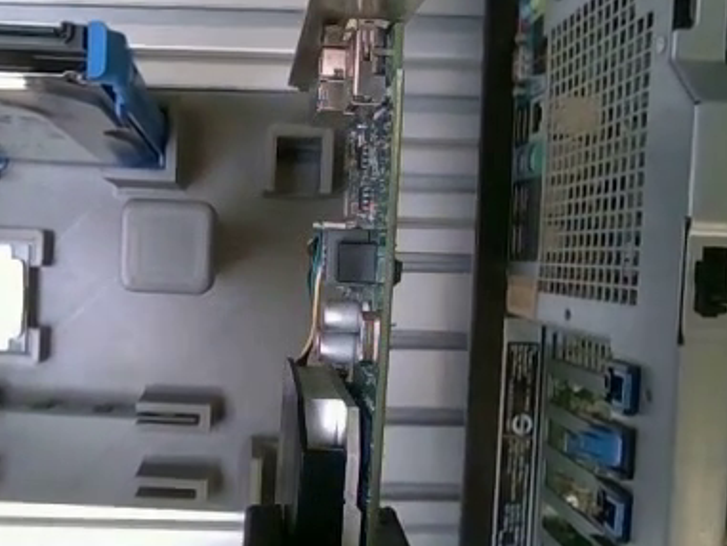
Q1. Between the grey fixture tray seen at (117, 407) and the point at (611, 525), which is further from where the shot was taken?
A1. the grey fixture tray seen at (117, 407)

Q2. Quick one: depth of the point at (151, 52), in m?
A2. 0.364 metres

Q3. how far is it the point at (535, 476) to the grey fixture tray seen at (117, 407)
I need it in m.
A3. 0.206 metres

Q4. From where this photo was taken, how far away is the point at (592, 441), in m?
A4. 0.256 metres

Q5. the camera and the point at (149, 52) more than 0.57 metres apart? Reply YES or NO.
A5. NO

Q6. depth from camera for the point at (477, 411)
I need it in m.
A6. 0.373 metres

Q7. From where this photo was taken, how far away is the point at (239, 247), in m?
A7. 0.366 metres

Q8. What depth would a depth sensor at the camera report for the point at (535, 476), in m?
A8. 0.373 metres

